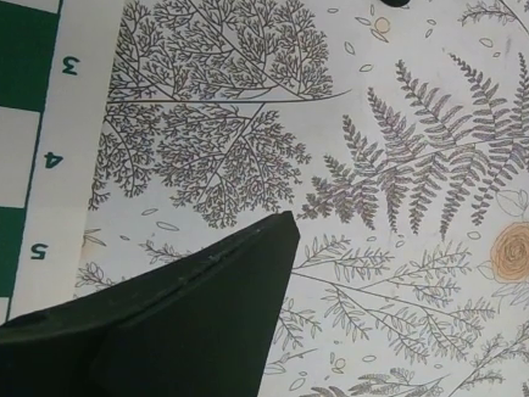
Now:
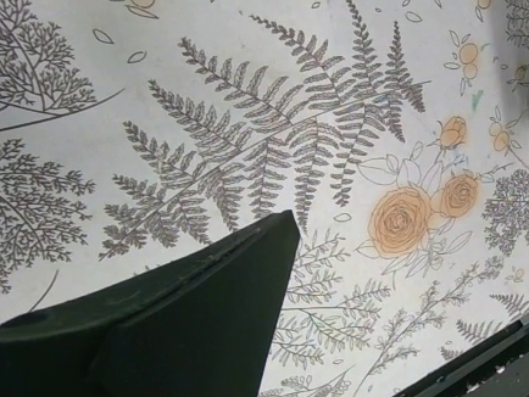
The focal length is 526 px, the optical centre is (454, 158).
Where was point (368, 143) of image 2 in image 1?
[508, 176]
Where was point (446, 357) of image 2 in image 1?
[526, 394]
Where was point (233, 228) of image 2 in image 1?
[392, 220]
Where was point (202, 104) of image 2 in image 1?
[399, 113]
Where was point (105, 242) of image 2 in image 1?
[304, 206]
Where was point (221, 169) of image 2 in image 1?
[397, 169]
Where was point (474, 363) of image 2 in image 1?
out of view
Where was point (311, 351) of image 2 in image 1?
[420, 349]
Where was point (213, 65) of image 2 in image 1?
[414, 85]
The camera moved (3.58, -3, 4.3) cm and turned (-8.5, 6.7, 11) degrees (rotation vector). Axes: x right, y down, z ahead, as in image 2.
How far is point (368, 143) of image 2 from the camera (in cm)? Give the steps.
Same point in image 1: (508, 176)
Lens distortion: small
Without the rotation = (508, 176) rotated by (8.5, -6.7, -11) degrees = (442, 93)
Disparity in x = 442 - 368 = 74 px
Pixels from centre = 442 - 454 = -12 px
Depth = (focal length × move right - pixels from centre × move ahead) / disparity = (526 × 3.58 - (-12) × 4.3) / 74 = (1883.08 - (-51.6)) / 74 = 1934.68 / 74 = 26.1 cm
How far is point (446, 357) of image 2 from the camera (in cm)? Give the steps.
Same point in image 1: (526, 394)
Lens distortion: small
Without the rotation = (526, 394) rotated by (8.5, -6.7, -11) degrees = (496, 293)
Disparity in y = 293 - 357 = -64 px
Pixels from centre = 293 - 158 = 135 px
Depth = (focal length × move down - pixels from centre × move ahead) / disparity = (526 × (-3) - 135 × 4.3) / (-64) = (-1578 - 580.5) / (-64) = -2158.5 / (-64) = 33.7 cm
